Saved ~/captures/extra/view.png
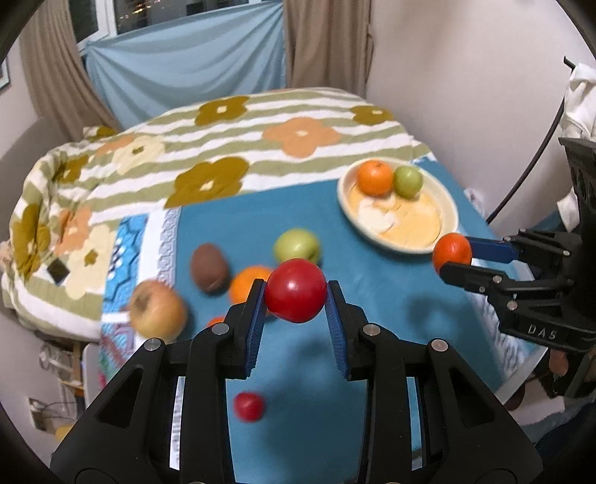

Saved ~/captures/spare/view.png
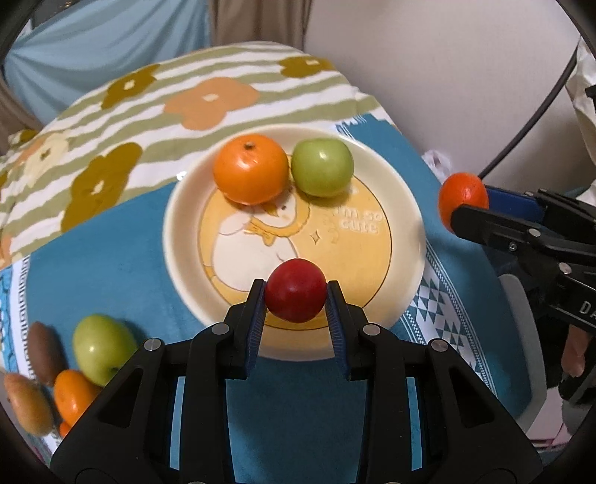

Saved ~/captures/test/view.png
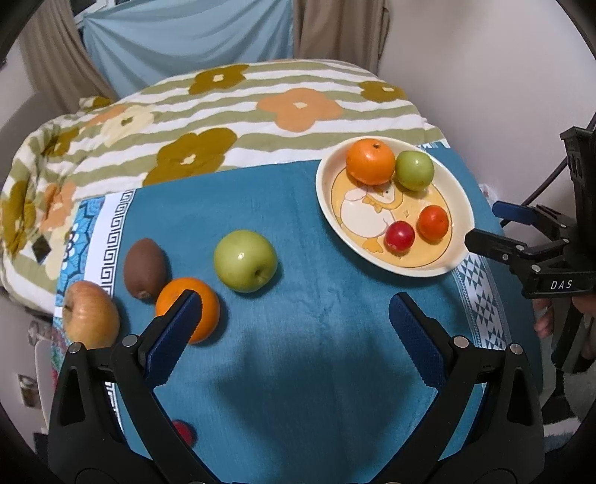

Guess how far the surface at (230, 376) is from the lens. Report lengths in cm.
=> 16.5 centimetres
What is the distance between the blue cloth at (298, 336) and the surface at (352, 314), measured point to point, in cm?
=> 5.3 centimetres
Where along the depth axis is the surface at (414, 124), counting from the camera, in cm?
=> 64.7 centimetres
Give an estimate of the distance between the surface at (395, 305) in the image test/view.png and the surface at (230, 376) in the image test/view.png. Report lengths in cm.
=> 15.4 centimetres
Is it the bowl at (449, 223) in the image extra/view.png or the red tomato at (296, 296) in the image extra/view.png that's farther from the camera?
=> the bowl
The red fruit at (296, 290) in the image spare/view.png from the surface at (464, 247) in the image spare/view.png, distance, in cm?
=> 20.2 centimetres
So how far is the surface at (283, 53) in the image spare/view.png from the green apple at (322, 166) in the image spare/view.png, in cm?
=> 95.2 centimetres
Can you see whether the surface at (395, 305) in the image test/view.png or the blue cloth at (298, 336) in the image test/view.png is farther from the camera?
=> the blue cloth at (298, 336) in the image test/view.png
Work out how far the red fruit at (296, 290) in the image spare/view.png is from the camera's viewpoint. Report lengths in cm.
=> 10.3 centimetres
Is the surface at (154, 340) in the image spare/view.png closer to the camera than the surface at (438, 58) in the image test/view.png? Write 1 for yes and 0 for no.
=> 1
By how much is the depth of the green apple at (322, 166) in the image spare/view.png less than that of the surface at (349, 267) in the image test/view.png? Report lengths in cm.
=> 5.3 centimetres
